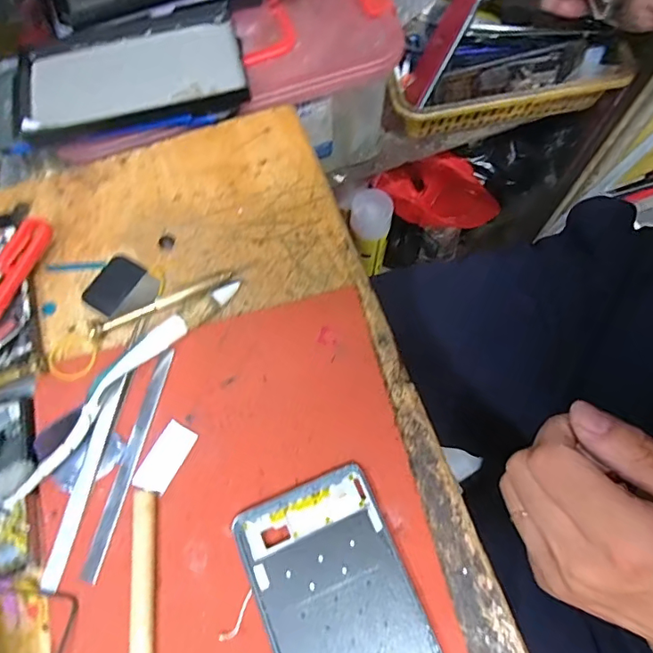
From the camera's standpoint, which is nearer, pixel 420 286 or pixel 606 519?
pixel 606 519

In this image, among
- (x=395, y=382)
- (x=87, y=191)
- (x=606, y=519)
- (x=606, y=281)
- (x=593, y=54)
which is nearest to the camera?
(x=606, y=519)

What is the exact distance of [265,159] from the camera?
1.153ft

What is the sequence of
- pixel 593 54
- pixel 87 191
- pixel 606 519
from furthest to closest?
pixel 593 54 > pixel 87 191 > pixel 606 519

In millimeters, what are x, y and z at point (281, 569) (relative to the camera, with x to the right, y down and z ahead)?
(-23, 124, 258)

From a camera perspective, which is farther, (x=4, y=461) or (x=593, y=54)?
(x=593, y=54)

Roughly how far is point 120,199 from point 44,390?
0.445ft

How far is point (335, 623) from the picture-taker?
250 mm

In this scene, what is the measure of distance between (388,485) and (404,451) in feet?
0.067

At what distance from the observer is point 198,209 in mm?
342

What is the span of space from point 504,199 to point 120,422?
702 mm

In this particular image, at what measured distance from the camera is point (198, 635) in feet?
0.832

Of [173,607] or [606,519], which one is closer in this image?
[606,519]

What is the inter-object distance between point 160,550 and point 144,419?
7.1cm

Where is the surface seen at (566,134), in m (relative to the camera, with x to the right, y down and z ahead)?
(0.344, -0.276, 0.710)

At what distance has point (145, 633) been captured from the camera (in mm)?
251

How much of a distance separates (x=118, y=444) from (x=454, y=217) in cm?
61.5

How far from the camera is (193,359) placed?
30.1 cm

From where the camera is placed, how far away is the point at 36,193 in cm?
34.9

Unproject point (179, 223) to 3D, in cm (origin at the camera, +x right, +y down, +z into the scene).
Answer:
(-9.9, -7.0, 33.9)

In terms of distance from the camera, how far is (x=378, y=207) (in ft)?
2.447

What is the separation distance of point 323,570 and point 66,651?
0.134 m

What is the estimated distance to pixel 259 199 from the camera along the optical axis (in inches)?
13.46
